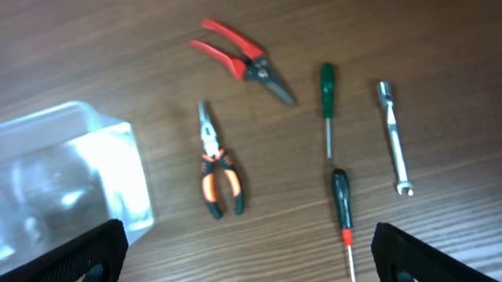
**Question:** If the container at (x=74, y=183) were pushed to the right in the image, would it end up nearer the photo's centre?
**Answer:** yes

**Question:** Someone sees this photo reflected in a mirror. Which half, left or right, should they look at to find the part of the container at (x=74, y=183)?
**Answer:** right

